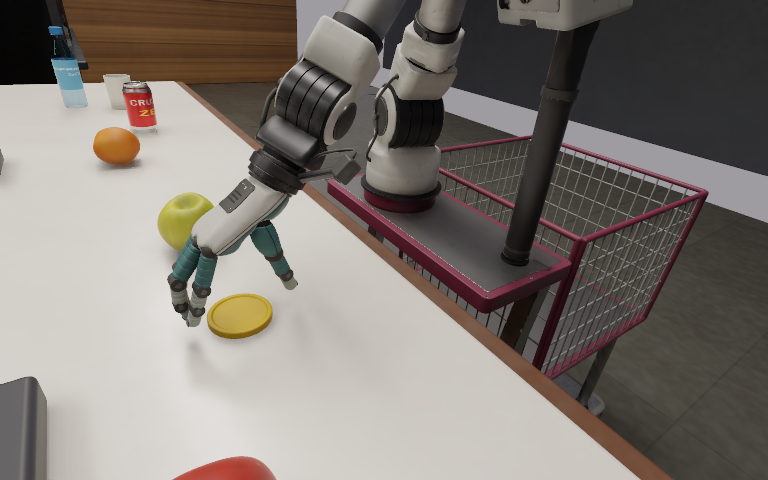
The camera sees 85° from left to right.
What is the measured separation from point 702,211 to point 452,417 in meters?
3.789

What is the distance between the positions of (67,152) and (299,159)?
0.824 metres

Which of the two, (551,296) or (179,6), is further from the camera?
(179,6)

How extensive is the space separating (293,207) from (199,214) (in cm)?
21.8

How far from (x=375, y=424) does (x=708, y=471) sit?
60.17 inches

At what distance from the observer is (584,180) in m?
3.708

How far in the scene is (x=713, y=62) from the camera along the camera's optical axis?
4.384m

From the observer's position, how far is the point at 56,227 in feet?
2.181

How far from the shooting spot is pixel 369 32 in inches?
16.98

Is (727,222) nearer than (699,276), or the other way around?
(699,276)

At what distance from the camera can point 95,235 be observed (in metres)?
0.653

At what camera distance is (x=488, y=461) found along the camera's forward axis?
37.5 centimetres

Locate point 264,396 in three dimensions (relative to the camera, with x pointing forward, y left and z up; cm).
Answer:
(41.7, 11.9, -15.6)

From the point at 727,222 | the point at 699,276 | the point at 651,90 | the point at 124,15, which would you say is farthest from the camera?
the point at 124,15

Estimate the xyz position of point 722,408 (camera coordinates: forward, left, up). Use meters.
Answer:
(1.576, -1.279, -0.637)

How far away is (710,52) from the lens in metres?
4.386

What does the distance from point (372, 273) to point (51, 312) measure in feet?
1.313

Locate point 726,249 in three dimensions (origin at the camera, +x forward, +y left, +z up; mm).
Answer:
(2739, -2248, -62)

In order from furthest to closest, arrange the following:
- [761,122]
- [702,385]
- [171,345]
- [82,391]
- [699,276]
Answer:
[761,122] > [699,276] > [702,385] > [171,345] > [82,391]

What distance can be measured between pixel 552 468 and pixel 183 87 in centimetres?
180.8

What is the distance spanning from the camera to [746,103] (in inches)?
166.91

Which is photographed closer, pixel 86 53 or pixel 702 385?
pixel 702 385

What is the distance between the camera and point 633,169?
44.34 inches
